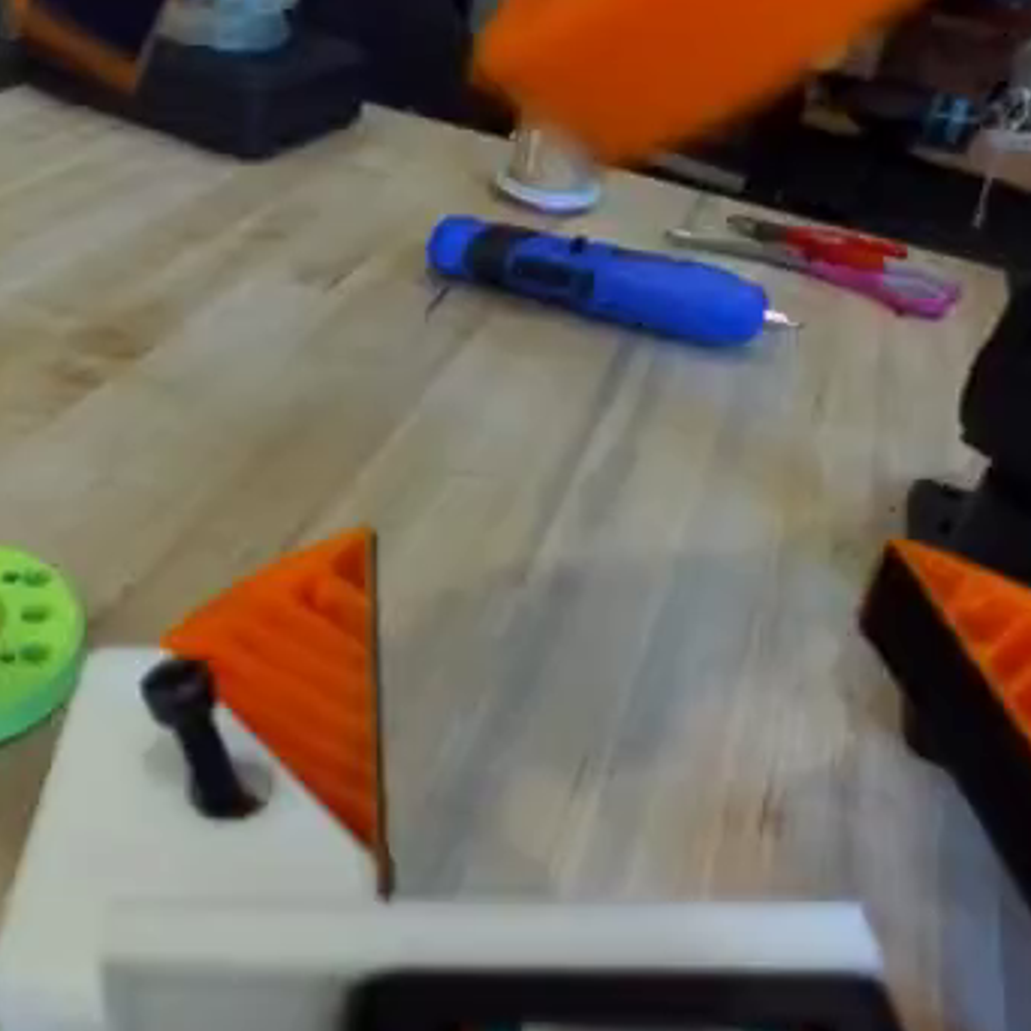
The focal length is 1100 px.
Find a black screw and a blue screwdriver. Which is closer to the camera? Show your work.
Black screw: at (194, 737), depth: about 15.4 cm
Blue screwdriver: at (601, 278), depth: about 64.9 cm
Comparison: 15.4 < 64.9
Closer: black screw
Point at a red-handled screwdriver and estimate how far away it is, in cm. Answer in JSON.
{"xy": [860, 248], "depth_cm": 80.4}
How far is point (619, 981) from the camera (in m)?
0.117
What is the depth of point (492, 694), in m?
0.402
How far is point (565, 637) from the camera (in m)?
0.432
